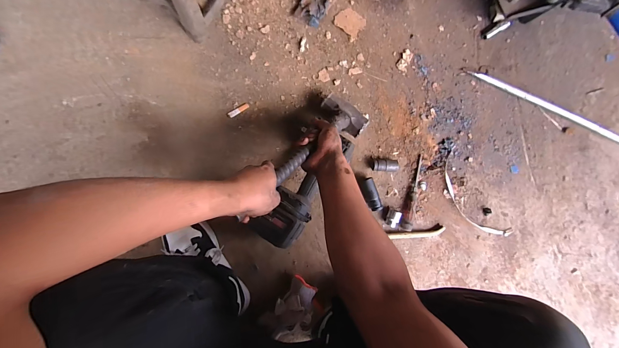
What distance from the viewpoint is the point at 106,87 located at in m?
0.600

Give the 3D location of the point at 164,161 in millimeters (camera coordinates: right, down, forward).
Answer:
(-325, -28, 622)

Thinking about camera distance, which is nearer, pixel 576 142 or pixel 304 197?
pixel 304 197

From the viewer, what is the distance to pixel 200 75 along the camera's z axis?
626 mm

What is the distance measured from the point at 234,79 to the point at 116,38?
260mm

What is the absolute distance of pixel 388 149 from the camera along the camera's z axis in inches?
27.02

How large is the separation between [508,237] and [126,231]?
820mm

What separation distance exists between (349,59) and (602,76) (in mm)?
672

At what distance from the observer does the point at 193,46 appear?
2.038 feet

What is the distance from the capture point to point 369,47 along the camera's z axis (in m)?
0.674

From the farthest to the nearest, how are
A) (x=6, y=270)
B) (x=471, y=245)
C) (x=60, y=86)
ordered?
(x=471, y=245) → (x=60, y=86) → (x=6, y=270)

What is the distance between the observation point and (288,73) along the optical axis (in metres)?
0.654

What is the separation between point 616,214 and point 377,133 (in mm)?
673

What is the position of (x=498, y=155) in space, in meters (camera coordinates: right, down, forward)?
(0.482, -0.047, 0.710)

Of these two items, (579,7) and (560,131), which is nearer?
(579,7)

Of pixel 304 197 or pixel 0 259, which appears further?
pixel 304 197

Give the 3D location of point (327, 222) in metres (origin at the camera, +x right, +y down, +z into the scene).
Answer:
(0.029, 0.077, 0.442)

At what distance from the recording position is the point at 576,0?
586mm

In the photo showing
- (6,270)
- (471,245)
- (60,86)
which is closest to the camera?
(6,270)

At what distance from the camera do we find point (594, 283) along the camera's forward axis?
2.368 ft

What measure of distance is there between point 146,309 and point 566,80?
1.016m

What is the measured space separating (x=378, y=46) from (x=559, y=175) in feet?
1.891

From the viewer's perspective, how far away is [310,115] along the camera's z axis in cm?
66.1
